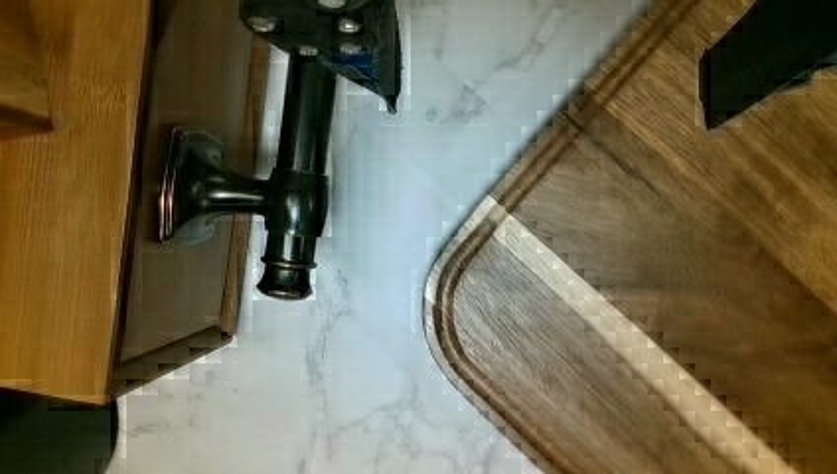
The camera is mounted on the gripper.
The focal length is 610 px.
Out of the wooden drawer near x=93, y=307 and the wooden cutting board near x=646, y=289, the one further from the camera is the wooden cutting board.
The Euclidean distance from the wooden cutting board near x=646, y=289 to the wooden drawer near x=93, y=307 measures 254 millimetres.
